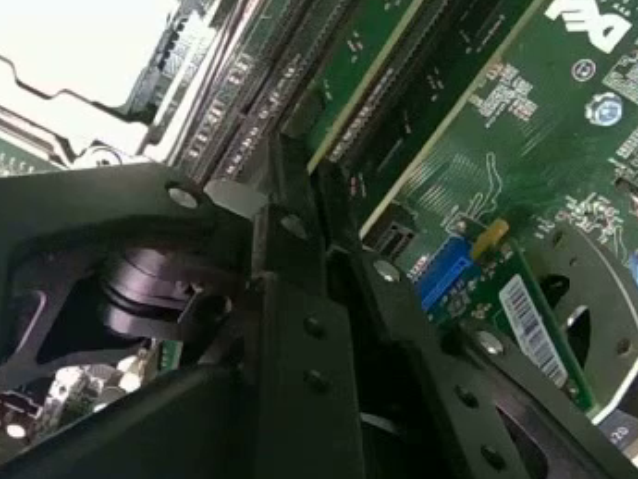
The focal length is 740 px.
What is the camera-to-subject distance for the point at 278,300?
0.325ft

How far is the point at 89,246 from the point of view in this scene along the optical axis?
0.097 m

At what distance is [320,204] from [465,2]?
0.176ft

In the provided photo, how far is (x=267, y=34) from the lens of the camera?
166mm

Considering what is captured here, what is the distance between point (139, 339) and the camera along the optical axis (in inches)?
4.36

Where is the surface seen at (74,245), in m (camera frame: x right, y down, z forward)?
(-0.032, 0.001, 0.094)

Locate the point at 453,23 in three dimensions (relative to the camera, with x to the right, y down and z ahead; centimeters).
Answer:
(2.9, -4.7, 16.0)

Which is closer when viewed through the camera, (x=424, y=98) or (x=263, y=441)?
(x=263, y=441)

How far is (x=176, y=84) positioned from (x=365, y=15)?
0.046 m

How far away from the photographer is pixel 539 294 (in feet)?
0.522

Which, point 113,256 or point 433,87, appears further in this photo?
point 433,87

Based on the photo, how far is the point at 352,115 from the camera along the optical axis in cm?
17.4

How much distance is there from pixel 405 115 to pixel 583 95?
4.5 cm

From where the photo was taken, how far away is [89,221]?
98mm

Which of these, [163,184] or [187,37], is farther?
[187,37]

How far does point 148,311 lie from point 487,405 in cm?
5.1

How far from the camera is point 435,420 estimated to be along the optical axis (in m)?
0.092

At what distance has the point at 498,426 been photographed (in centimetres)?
9.7

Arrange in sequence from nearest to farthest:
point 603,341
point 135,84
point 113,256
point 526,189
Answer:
point 113,256, point 603,341, point 135,84, point 526,189

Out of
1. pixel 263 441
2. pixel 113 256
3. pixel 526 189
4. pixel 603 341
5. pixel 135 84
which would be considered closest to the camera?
pixel 263 441

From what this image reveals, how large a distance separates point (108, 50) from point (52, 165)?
39 millimetres

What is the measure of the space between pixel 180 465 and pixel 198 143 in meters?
0.116

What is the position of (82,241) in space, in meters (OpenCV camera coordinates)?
(-0.032, 0.000, 0.095)
